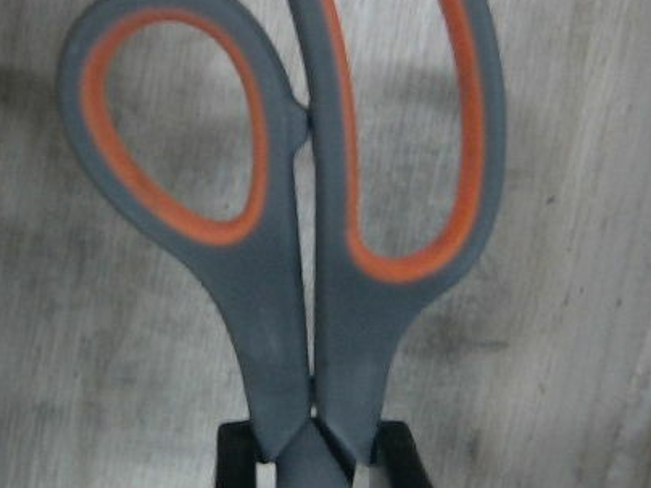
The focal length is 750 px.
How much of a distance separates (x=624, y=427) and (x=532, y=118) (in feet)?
0.26

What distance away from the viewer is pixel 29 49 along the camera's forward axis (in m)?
0.17

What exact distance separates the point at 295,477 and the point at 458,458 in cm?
8.1

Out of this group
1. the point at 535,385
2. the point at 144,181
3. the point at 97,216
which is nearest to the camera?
the point at 144,181

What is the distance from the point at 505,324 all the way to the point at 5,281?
133mm

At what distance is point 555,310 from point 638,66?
0.220ft

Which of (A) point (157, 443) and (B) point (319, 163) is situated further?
(A) point (157, 443)

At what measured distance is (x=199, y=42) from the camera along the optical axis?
0.591 ft

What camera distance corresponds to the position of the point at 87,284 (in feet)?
0.62

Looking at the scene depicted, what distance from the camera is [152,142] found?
18.4 cm

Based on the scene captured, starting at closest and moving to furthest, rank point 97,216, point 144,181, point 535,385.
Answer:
point 144,181 → point 97,216 → point 535,385

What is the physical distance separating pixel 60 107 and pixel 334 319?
6.2 centimetres

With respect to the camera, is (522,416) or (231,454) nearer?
(231,454)

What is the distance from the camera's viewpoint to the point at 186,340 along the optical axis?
0.646 feet

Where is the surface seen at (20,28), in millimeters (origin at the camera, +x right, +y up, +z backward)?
(-74, 53, -174)

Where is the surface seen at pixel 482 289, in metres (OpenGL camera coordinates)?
(0.042, -0.012, -0.206)

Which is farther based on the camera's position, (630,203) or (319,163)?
(630,203)

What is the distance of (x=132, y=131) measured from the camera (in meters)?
0.18

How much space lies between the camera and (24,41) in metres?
0.17

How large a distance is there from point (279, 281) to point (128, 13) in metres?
0.05

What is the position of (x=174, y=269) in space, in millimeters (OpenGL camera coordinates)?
(-39, -7, -192)

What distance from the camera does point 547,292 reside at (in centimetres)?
21.0

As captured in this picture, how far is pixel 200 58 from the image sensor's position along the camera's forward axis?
181 mm
